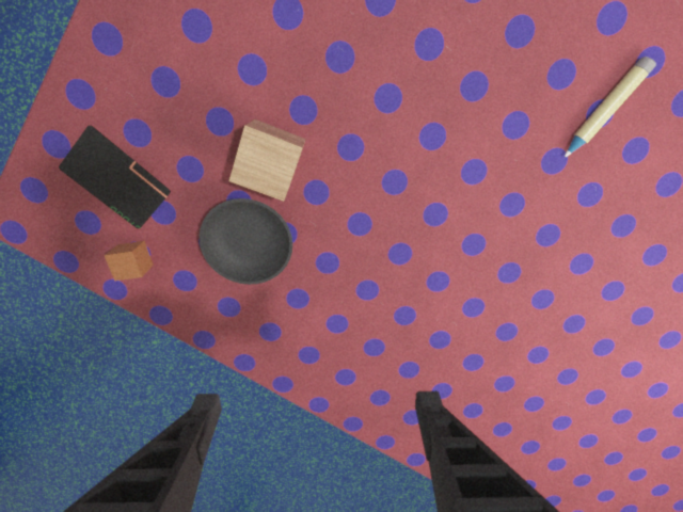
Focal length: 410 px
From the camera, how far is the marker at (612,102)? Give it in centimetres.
34.6
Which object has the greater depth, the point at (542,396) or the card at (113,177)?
point at (542,396)
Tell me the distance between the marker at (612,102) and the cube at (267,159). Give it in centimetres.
29.3
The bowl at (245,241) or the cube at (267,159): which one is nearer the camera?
cube
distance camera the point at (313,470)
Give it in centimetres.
179.0
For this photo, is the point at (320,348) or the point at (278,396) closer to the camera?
point at (320,348)
